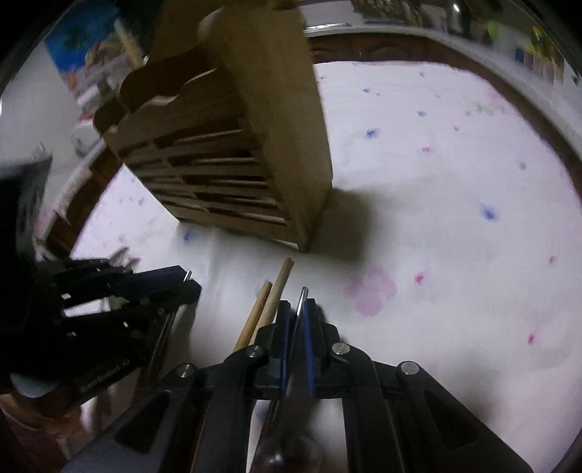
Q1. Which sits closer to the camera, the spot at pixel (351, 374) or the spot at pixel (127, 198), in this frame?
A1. spot at pixel (351, 374)

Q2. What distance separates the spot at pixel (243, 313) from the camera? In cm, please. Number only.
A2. 13.8

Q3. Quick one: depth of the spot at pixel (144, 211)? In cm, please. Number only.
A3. 23.7

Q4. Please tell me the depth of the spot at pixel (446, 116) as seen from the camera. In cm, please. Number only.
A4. 18.7

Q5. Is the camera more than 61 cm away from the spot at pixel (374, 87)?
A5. no

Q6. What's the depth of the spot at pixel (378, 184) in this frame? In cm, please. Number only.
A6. 16.1

